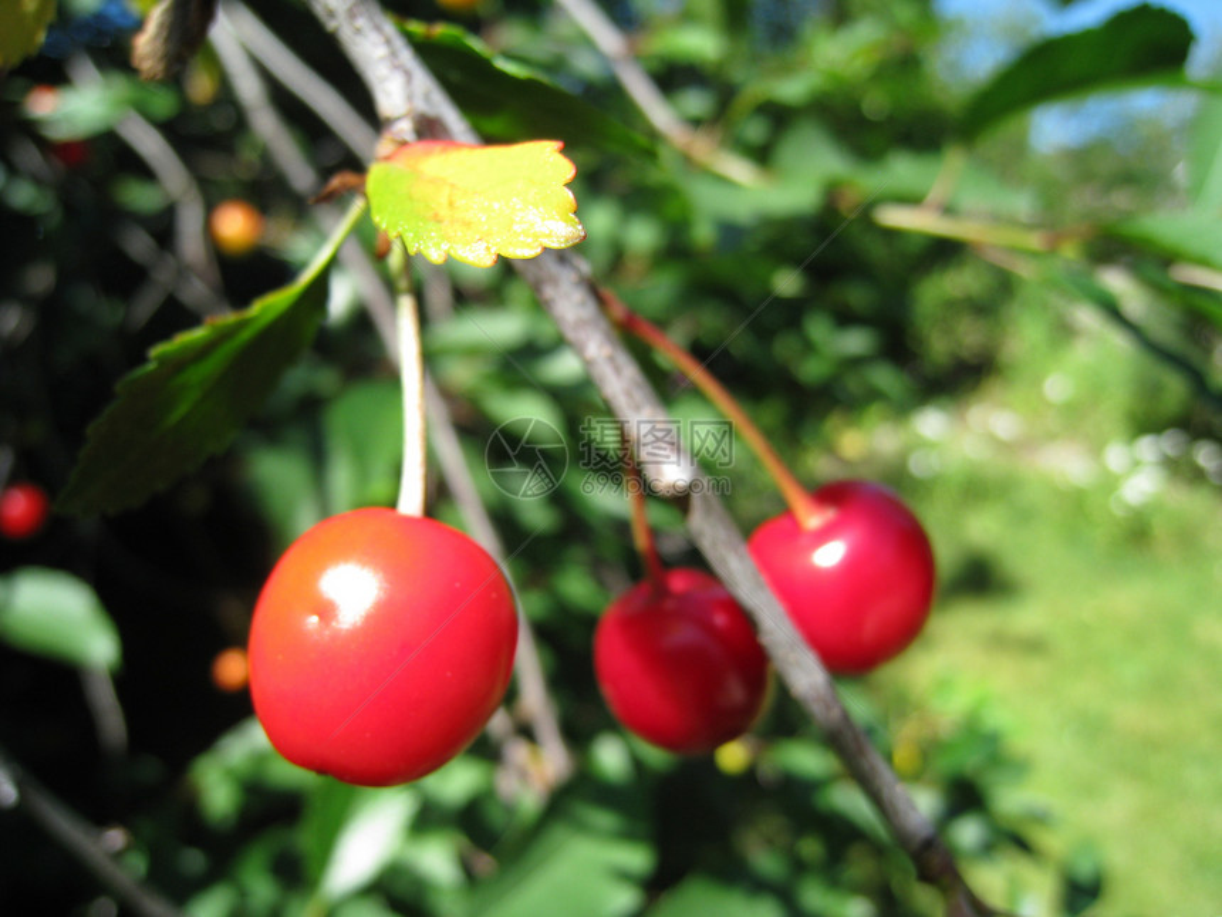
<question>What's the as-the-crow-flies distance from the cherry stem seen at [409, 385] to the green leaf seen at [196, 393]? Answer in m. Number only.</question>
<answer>0.021</answer>
